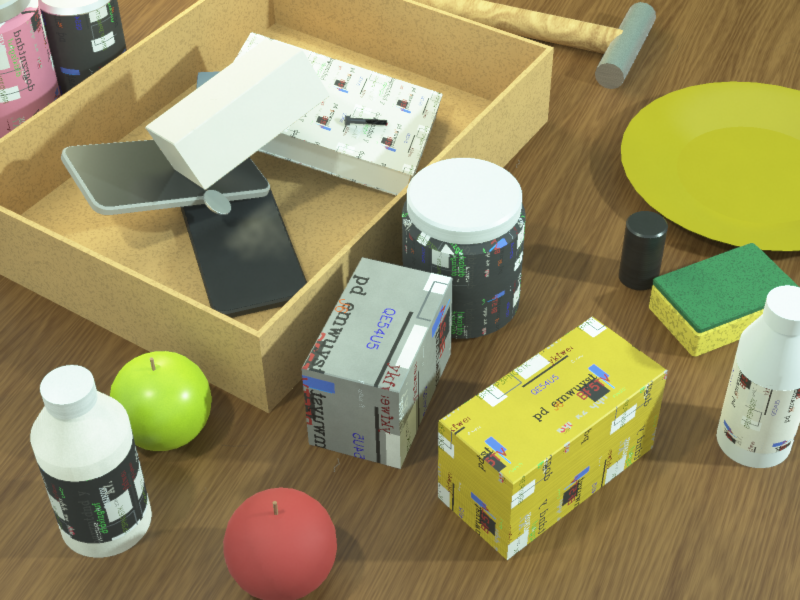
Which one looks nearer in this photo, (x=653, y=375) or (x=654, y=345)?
(x=653, y=375)

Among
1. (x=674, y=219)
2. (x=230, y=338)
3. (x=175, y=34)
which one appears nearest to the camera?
(x=230, y=338)

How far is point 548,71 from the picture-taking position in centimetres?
107.4

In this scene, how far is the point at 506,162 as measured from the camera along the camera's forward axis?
107.2 cm

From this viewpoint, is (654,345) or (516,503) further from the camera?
(654,345)

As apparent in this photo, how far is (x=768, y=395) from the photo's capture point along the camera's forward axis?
2.594ft

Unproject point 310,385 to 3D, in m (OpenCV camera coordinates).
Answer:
(-0.057, 0.055, 0.813)

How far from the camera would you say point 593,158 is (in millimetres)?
1077

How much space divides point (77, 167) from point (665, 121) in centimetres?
49.2

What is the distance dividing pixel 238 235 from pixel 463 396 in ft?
0.766

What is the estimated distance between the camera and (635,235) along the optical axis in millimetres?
926

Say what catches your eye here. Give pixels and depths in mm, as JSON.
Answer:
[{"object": "bolt", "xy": [363, 121], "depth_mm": 1040}, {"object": "box", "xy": [378, 362], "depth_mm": 806}]

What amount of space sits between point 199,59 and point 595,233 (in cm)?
40.0

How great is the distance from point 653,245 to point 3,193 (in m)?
0.504

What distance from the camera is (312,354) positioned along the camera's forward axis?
81.2 cm

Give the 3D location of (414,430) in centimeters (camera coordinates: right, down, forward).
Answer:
(1.0, 8.8, 85.6)

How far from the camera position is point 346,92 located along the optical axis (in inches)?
42.19

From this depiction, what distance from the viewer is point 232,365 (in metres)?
0.867
